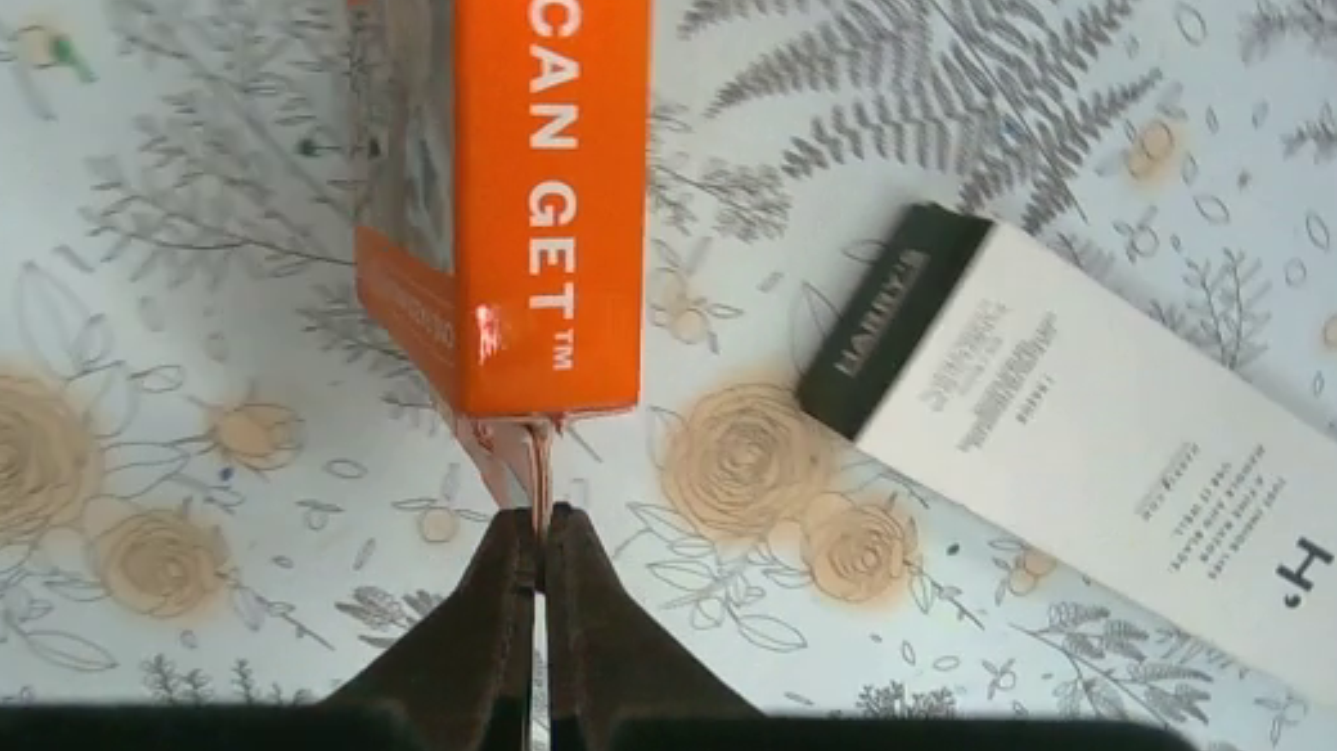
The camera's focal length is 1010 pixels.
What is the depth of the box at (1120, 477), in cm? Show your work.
True span ≈ 5.4 cm
Edge pixels: (1072, 564), (1192, 349)
Span in pixels = √((1192 − 1072)² + (564 − 349)²) = 246 px
Distance from the camera = focal length × true span / span in pixels = 1010 × 5.4 / 246 = 22.2 cm
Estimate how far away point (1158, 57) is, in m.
0.23
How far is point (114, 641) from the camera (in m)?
0.24
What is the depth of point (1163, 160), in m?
0.24
